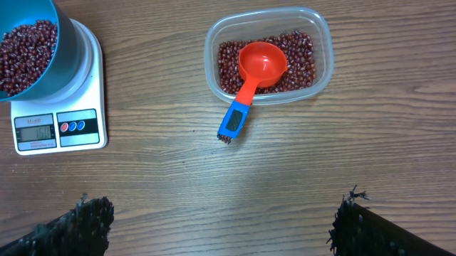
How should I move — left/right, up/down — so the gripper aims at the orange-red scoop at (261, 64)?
Move 50 mm right and 15 mm up to align with the orange-red scoop at (261, 64).
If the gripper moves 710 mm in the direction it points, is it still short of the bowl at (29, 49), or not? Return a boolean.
False
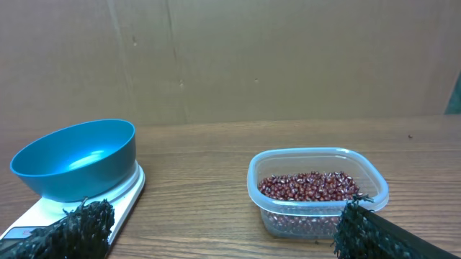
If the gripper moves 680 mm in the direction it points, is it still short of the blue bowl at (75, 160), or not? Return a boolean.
False
